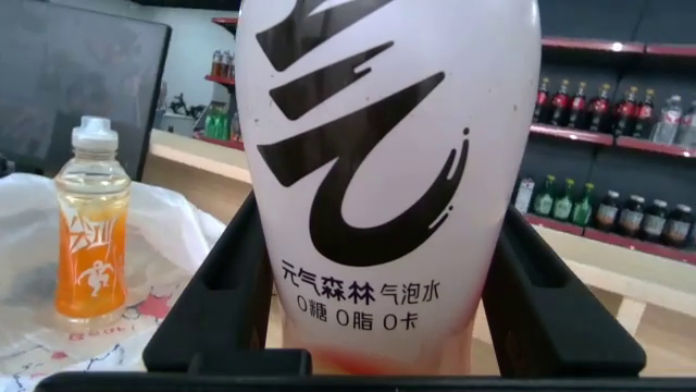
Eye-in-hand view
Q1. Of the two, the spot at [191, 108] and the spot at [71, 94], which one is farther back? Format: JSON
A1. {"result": "spot at [191, 108]"}

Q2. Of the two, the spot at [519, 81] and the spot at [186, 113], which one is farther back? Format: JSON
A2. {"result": "spot at [186, 113]"}

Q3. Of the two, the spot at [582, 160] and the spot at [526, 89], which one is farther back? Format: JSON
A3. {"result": "spot at [582, 160]"}

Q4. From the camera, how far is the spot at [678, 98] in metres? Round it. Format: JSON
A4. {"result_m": 1.6}

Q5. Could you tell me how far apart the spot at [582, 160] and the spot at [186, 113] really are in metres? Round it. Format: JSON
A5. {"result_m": 3.3}

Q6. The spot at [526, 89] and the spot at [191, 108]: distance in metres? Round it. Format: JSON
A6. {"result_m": 3.8}

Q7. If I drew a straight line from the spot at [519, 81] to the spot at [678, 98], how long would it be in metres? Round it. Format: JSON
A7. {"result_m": 2.1}

